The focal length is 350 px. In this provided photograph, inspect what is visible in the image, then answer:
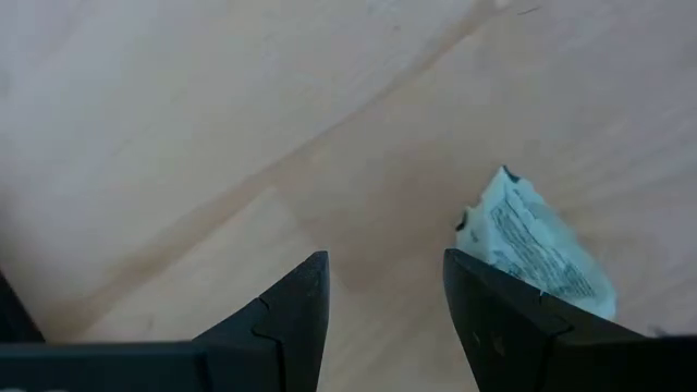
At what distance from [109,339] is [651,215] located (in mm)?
210

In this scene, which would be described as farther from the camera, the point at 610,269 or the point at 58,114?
the point at 58,114

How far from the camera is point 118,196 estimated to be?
143 mm

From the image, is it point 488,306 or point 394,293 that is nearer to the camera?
point 488,306

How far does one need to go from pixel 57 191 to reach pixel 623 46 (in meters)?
0.219

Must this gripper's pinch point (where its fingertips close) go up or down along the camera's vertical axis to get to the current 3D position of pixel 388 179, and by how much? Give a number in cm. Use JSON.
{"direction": "up", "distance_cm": 2.7}

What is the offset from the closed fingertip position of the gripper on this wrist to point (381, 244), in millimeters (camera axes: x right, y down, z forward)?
(1, -3, 18)

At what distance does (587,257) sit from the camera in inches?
4.59

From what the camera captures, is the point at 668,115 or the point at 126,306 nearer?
the point at 668,115

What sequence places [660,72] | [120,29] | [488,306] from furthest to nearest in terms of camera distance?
1. [120,29]
2. [660,72]
3. [488,306]

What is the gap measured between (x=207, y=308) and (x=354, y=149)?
8.6 cm

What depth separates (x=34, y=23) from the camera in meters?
0.144

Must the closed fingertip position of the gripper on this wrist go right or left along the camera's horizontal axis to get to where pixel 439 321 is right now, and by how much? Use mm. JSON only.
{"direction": "right", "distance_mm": 21}

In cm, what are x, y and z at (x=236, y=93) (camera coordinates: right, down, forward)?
(-4.3, -4.0, 13.2)

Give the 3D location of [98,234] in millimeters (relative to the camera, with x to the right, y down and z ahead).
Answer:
(-106, 14, 146)

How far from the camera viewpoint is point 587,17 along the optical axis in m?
0.112

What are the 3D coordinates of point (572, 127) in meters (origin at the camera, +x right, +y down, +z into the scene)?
(0.072, -0.024, 0.115)

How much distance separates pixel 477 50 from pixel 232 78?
3.47 inches

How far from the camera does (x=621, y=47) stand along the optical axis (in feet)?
0.363

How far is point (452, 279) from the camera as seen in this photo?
0.098 metres

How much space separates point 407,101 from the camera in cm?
12.2

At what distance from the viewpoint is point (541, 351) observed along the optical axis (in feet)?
0.198

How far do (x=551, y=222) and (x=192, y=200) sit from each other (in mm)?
131

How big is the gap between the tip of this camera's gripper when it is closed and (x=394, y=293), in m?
0.024

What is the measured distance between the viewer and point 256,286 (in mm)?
136

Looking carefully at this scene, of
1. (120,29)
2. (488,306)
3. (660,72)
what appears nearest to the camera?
(488,306)
